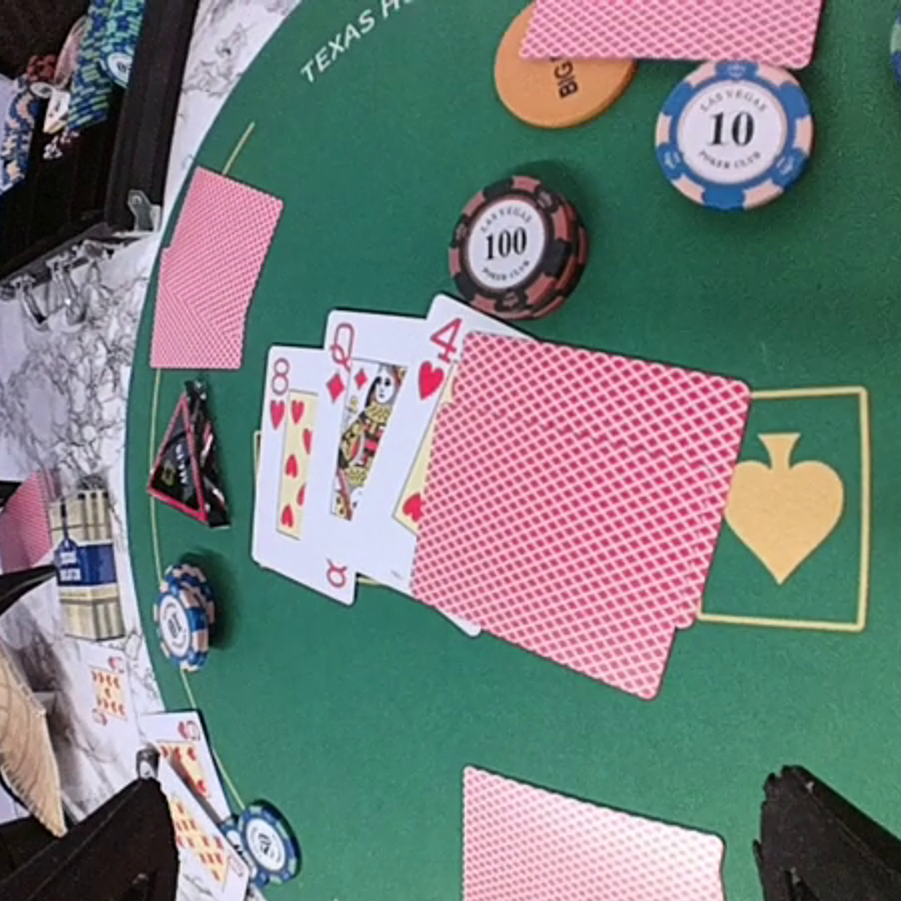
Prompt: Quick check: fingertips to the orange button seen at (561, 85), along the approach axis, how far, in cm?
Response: Something like 14.8 centimeters.

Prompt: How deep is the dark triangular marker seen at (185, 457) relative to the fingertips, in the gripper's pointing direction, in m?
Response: Approximately 0.206 meters.

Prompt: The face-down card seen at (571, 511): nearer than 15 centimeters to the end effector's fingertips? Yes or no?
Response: yes

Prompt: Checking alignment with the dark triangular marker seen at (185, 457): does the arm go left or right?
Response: Left, no doubt.

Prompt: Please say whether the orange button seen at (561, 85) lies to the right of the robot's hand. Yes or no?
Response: yes

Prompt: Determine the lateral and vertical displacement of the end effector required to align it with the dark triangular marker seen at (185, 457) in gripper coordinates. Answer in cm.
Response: You'd move 12.5 centimeters to the left and 3.4 centimeters down.

